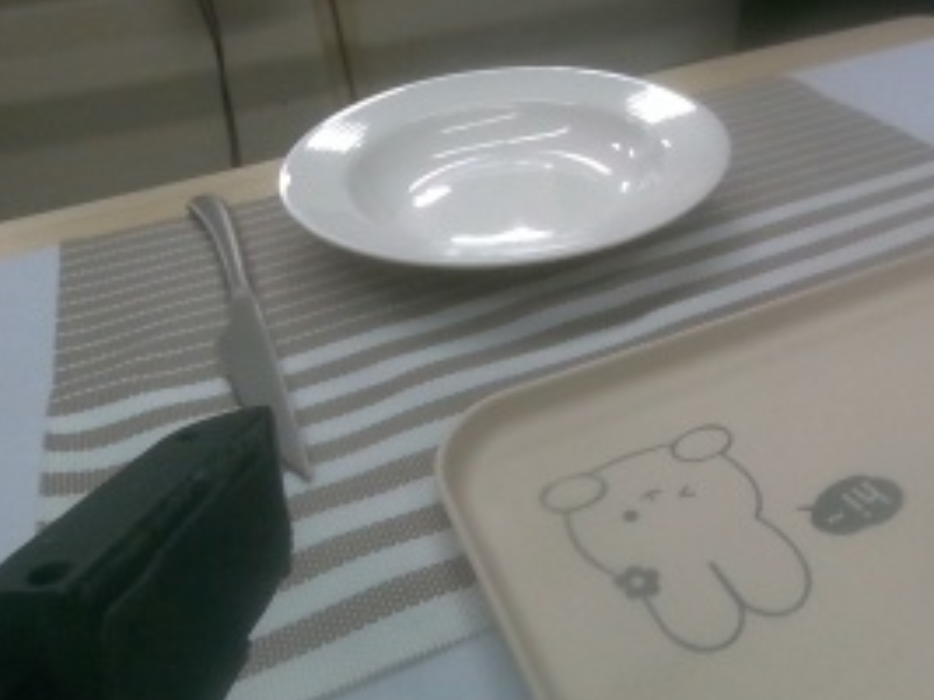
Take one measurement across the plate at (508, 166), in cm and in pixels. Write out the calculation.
True size ≈ 20.4 cm
Edge pixels: (280, 180), (731, 153)
Size in the image = √((731 - 280)² + (180 - 153)²) = 452 px
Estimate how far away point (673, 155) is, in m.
0.353
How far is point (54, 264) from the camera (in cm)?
36.1
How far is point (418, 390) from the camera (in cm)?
27.5
